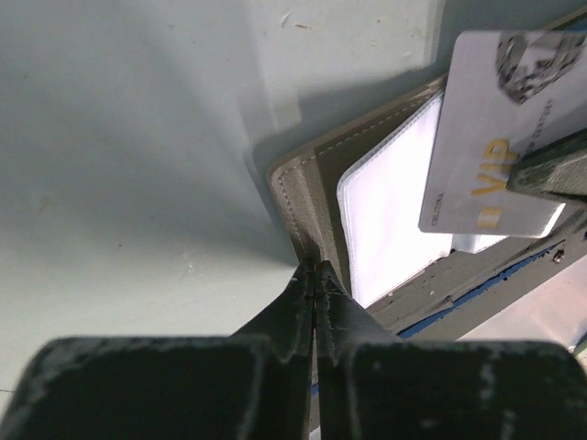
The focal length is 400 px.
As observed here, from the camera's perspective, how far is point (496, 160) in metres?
0.14

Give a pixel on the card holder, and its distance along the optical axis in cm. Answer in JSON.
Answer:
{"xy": [295, 182], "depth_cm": 12.1}

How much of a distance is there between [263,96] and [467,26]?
6.9cm

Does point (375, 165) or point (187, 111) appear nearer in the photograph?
point (187, 111)

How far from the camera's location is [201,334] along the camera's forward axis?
150 millimetres

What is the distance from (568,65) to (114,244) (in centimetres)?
13.9

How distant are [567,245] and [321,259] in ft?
0.77

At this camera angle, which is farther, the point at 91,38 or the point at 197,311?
the point at 197,311

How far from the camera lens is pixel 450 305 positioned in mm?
243

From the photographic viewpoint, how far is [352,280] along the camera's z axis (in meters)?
0.16

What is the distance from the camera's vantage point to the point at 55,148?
3.44 inches

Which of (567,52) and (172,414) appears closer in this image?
(172,414)

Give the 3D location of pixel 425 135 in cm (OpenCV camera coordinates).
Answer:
(4.5, -2.9, 13.2)

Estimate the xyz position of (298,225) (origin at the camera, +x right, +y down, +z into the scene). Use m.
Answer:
(0.002, 0.002, 0.132)

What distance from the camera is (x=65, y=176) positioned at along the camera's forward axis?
0.09m

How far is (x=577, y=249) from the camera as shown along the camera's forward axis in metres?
0.30

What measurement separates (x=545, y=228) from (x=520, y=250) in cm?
10.3

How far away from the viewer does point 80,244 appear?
104mm
